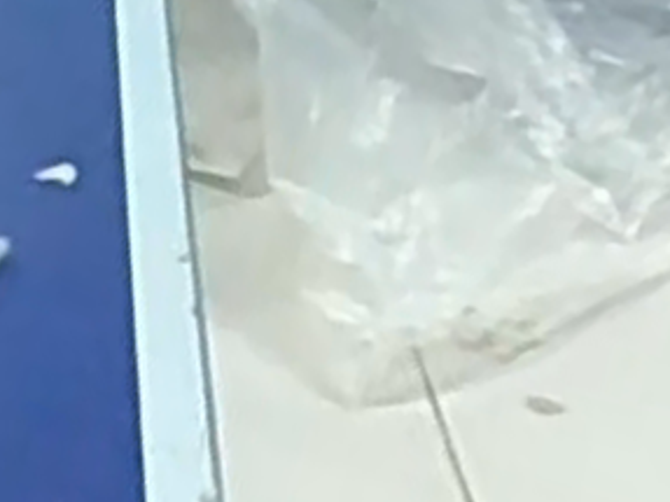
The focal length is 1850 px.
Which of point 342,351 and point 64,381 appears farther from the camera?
point 342,351

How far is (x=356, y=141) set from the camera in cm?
139.0

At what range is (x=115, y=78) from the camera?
664 millimetres

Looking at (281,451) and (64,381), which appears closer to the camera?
(64,381)

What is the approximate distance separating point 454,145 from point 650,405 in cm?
27.3

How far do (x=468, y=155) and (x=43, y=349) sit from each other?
0.898m

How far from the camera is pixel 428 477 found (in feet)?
4.048

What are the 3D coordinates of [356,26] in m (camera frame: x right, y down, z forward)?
(0.016, -0.172, 1.420)

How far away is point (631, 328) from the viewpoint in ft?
4.375

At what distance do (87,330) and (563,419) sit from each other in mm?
757

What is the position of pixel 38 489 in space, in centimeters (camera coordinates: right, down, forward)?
(-8.0, 6.5, 50.1)

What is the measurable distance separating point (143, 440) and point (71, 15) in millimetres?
237

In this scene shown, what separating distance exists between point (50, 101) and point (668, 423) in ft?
2.280

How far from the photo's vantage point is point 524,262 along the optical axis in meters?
1.338

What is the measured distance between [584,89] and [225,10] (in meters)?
0.297

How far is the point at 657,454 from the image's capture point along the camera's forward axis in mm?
1224

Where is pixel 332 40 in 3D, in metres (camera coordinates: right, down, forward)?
(-0.002, -0.160, 1.413)

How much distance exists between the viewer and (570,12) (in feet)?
4.878

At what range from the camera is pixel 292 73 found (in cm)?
138.4

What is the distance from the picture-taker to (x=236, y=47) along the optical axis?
59.01 inches
